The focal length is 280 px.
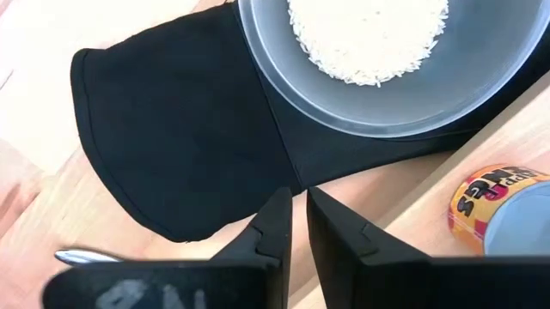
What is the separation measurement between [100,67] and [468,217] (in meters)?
0.250

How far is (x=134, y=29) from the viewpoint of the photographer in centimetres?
19.9

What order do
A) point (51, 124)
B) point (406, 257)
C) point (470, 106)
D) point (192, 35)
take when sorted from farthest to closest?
1. point (51, 124)
2. point (192, 35)
3. point (470, 106)
4. point (406, 257)

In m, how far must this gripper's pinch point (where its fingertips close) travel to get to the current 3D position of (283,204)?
0.026

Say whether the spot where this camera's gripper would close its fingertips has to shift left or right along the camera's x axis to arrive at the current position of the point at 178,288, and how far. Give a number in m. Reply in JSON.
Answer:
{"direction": "left", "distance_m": 0.023}

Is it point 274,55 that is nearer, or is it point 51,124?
point 274,55

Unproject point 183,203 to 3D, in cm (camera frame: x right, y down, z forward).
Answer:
(-6.5, 3.6, 19.9)

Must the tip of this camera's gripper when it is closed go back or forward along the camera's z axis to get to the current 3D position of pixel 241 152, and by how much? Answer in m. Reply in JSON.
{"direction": "forward", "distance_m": 0.093}

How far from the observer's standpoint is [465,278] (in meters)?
0.034

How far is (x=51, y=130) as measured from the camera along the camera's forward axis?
0.217 m

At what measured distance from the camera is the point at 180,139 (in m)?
0.197

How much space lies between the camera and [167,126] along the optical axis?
0.638 ft

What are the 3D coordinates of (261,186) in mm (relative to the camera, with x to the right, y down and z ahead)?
(-9, 24, 207)

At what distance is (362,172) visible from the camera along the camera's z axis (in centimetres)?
22.1

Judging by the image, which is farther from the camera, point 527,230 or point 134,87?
point 134,87

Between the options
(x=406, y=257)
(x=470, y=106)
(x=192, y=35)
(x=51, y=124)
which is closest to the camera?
(x=406, y=257)

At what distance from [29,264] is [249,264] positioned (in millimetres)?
312

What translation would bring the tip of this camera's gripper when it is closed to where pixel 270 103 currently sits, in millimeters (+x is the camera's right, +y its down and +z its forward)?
(-13, -54, 86)

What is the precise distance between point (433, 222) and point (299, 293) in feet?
0.348

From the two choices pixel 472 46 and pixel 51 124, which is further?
pixel 51 124

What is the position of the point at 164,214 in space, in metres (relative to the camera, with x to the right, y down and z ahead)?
(-0.078, 0.043, 0.199)

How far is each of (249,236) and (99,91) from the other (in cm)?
17.6

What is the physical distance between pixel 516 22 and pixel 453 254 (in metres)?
0.145

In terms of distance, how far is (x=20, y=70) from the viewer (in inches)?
8.16

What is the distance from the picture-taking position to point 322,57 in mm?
178

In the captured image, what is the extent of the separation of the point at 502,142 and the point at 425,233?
0.073m

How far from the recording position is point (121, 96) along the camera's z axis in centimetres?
18.8
